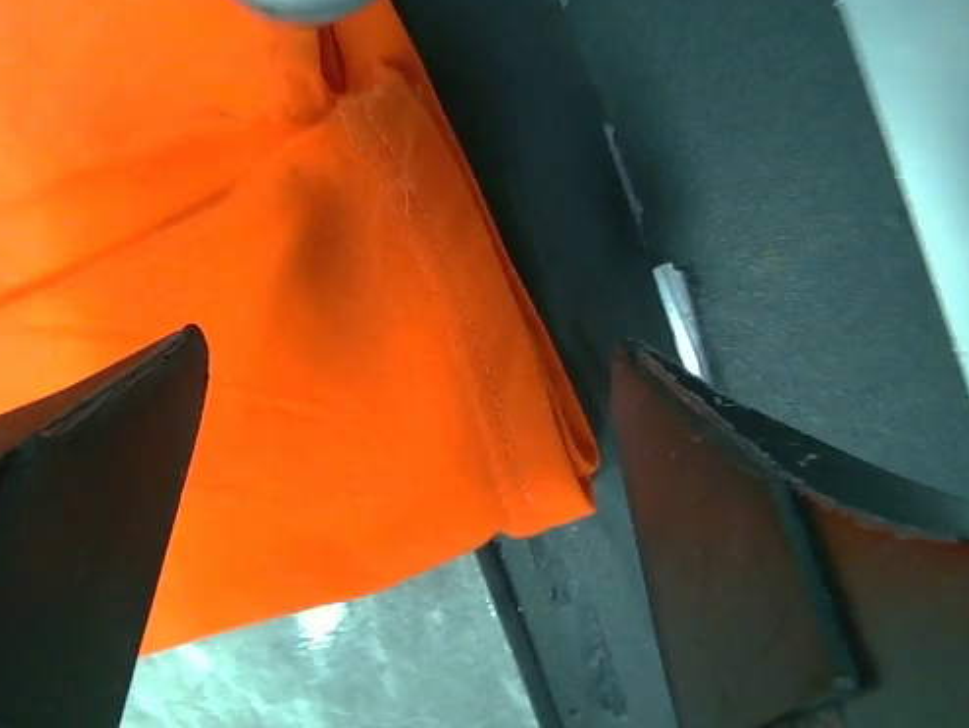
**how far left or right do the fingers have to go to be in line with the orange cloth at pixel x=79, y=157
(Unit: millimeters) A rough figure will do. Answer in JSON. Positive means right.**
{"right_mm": -93}

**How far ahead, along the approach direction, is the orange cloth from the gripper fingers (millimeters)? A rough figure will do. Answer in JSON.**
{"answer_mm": 72}

